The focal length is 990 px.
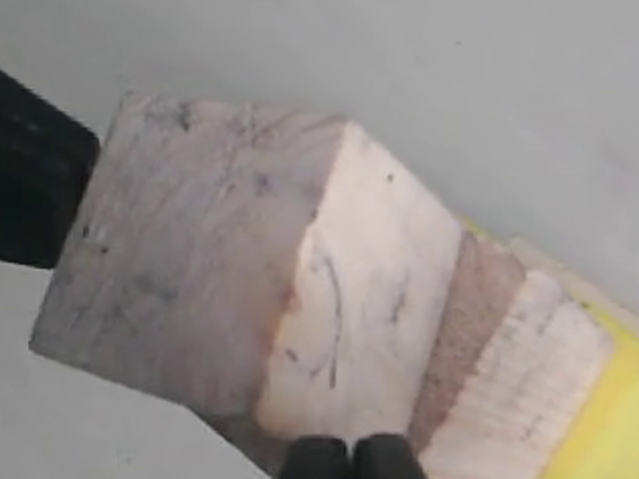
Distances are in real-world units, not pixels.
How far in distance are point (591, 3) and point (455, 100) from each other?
6.2 cm

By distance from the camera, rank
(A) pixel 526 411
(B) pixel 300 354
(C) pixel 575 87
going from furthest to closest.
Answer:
(C) pixel 575 87 → (A) pixel 526 411 → (B) pixel 300 354

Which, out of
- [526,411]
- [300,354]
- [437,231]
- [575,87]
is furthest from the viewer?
[575,87]

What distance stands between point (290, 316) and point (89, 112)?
0.398 metres

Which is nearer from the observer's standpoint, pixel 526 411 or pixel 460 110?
pixel 526 411

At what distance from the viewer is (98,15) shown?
0.513 m

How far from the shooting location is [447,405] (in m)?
0.144

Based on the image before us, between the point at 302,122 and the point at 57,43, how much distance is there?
1.411 ft

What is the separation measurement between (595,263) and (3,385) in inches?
10.69

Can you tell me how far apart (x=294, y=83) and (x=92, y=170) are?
0.298 metres

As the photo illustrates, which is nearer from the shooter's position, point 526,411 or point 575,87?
point 526,411

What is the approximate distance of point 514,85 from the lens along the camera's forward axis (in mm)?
378

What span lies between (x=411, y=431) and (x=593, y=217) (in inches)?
8.57

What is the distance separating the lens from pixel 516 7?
38.9 centimetres

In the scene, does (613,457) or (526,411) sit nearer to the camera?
(526,411)

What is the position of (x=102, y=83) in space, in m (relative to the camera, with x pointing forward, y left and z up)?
(0.494, 0.107, 0.077)

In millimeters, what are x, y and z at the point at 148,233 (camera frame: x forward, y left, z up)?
(130, 22, 1)

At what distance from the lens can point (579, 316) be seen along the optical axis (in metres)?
0.163

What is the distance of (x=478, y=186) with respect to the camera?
37.1 centimetres

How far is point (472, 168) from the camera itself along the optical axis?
375 millimetres

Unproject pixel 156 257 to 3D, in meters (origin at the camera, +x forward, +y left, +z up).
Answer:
(0.127, 0.021, -0.002)

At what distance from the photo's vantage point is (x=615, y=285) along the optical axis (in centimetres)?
33.2

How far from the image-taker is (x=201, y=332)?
0.394 feet
